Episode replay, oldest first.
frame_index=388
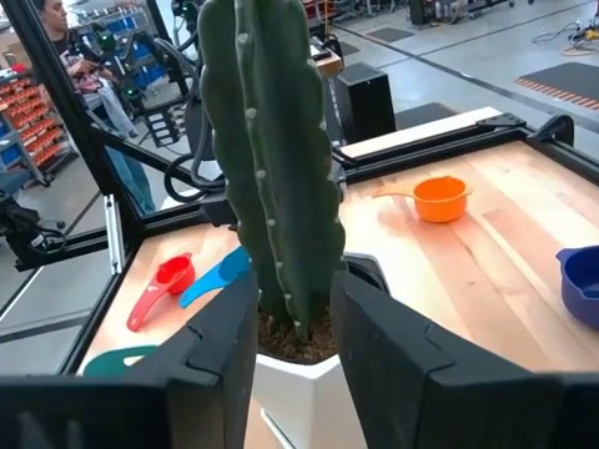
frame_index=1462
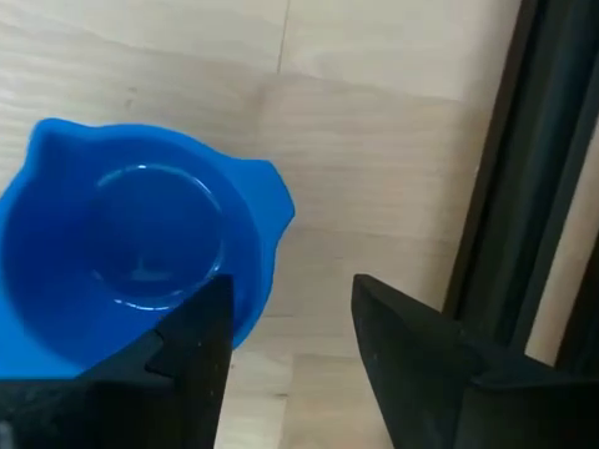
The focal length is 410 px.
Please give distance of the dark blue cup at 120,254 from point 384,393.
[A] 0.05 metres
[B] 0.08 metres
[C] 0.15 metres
[B] 0.08 metres

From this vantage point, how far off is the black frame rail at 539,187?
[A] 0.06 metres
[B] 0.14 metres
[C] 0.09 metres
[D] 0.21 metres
[B] 0.14 metres

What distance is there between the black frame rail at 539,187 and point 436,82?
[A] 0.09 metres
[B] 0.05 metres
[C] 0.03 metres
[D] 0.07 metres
[B] 0.05 metres

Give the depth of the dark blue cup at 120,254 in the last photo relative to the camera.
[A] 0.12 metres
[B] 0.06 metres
[A] 0.12 metres

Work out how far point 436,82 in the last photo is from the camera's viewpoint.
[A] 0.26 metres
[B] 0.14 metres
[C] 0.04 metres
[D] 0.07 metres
[B] 0.14 metres

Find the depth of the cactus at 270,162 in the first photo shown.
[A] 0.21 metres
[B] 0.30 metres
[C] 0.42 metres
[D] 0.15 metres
[A] 0.21 metres

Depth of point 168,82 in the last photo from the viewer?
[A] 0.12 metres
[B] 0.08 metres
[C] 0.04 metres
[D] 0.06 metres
[A] 0.12 metres

